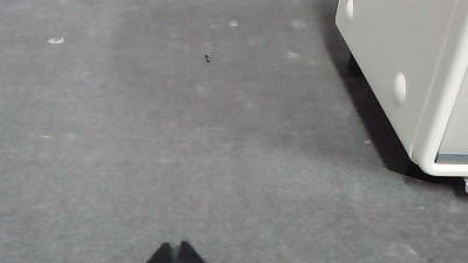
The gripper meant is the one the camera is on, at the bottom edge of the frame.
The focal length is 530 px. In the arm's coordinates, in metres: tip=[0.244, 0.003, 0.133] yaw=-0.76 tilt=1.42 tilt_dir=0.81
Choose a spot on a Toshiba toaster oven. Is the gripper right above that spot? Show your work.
Toshiba toaster oven: at (449, 0)
Where the gripper would land: below the picture
Error right in the picture ≈ 0.132 m
Error up in the picture ≈ 0.166 m
Picture right, in the arm's axes = (cos(yaw), sin(yaw)) = (cos(-0.76), sin(-0.76)) = (0.725, -0.689)
Picture up, in the arm's axes = (-sin(yaw), cos(yaw)) = (0.689, 0.725)
Move = error right * picture right + error up * picture up = 0.132 * (0.725, -0.689) + 0.166 * (0.689, 0.725) = (0.210, 0.029) m
Target = tip + move = (0.244, 0.003) + (0.210, 0.029) = (0.454, 0.032) m
Length of the move = sqrt(0.210^2 + 0.029^2) = 0.212 m
Lined up (within 0.02 m)? 0.212 >= 0.02, so no
